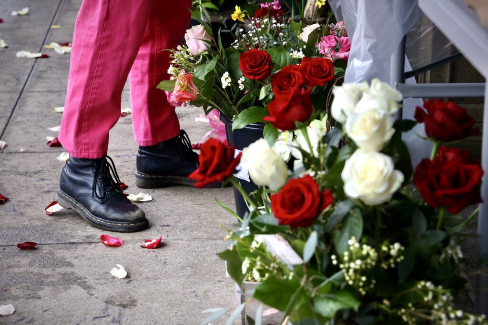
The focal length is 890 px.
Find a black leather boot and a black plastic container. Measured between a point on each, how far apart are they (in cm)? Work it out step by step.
Black leather boot: at (98, 196), depth ≈ 257.8 cm
Black plastic container: at (240, 144), depth ≈ 237.7 cm
Offset across the image ≈ 43.7 cm
Depth offset = 257.8 − 237.7 = 20.1 cm
Straight-line distance = √(offset across the image² + depth offset²) = √(43.7² + 20.1²) = 48.1 cm
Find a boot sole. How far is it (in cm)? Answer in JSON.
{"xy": [95, 220], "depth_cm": 256.3}
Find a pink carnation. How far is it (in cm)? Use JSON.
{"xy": [332, 45], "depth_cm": 230.5}
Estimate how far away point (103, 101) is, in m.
2.48
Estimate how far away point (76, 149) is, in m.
2.55
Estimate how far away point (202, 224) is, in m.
2.58
